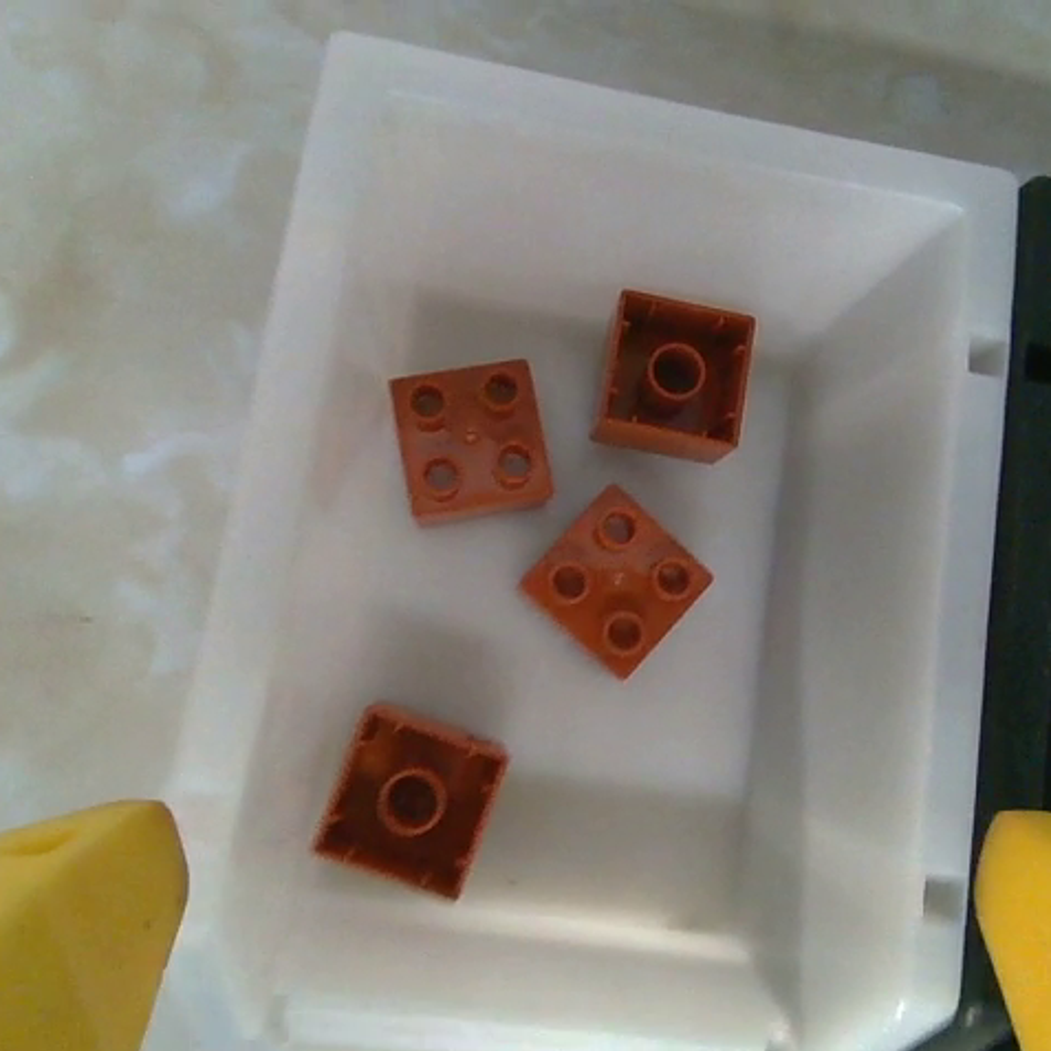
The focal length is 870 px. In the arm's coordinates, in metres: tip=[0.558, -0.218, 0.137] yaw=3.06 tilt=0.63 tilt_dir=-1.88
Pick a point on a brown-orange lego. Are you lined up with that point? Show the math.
Brown-orange lego: at (415, 794)
Where the gripper would land if lowered straight down: (508, 765)
Error right in the image ~ -0.019 m
Error up in the image ~ -0.007 m
Image right, in the arm's axes = (cos(yaw), sin(yaw)) = (cos(3.06), sin(3.06)) = (-0.997, 0.082)
Image up, in the arm's axes = (-sin(yaw), cos(yaw)) = (-0.082, -0.997)
Move = error right * image right + error up * image up = -0.019 * (-0.997, 0.082) + (-0.007) * (-0.082, -0.997) = (0.020, 0.005) m
Target = tip + move = (0.558, -0.218) + (0.020, 0.005) = (0.578, -0.213) m
Length of the move = sqrt(0.020**2 + 0.005**2) = 0.021 m
Lined up (within 0.02 m)? 0.021 >= 0.02, so no
